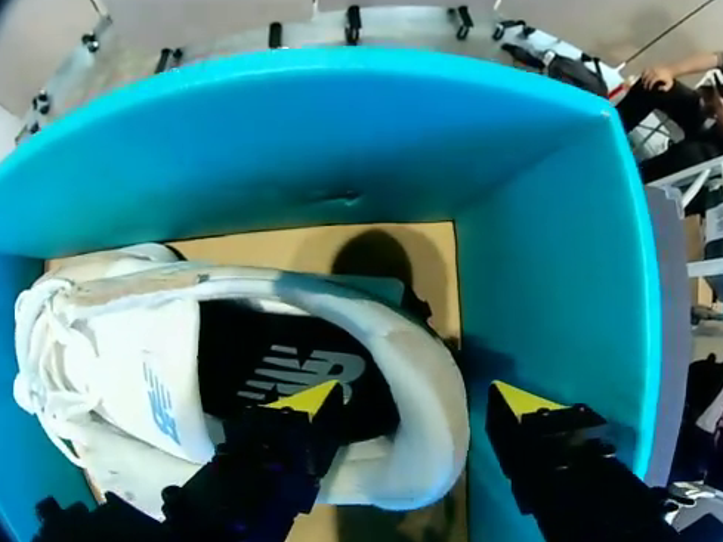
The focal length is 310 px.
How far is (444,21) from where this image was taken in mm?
1098

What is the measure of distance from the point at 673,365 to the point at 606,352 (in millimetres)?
314

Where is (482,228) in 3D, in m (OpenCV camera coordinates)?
(0.060, -0.022, 0.147)

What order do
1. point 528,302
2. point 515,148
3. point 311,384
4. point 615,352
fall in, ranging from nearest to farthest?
point 615,352, point 515,148, point 528,302, point 311,384

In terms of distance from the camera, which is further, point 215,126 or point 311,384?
point 311,384

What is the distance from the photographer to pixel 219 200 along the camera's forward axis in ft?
0.396

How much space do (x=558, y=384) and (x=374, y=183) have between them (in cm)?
10.4

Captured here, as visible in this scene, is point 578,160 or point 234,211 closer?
point 578,160

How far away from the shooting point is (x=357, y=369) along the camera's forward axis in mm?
138

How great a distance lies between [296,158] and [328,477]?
10.5 centimetres

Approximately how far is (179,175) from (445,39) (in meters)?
1.486

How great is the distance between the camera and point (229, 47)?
3.310 feet

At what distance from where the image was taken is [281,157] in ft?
0.297

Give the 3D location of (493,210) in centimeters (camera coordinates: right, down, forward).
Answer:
(6.1, -2.9, 13.4)

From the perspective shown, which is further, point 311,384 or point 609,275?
point 311,384

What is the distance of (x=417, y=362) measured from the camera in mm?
71

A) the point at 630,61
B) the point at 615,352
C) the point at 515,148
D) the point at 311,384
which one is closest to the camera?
the point at 615,352

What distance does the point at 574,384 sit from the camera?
81 millimetres

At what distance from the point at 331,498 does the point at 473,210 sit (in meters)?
0.147

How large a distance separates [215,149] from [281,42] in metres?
1.297

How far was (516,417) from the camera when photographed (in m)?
0.072

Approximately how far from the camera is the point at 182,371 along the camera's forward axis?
0.264 feet

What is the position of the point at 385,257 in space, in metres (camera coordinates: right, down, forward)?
(0.014, -0.008, 0.185)
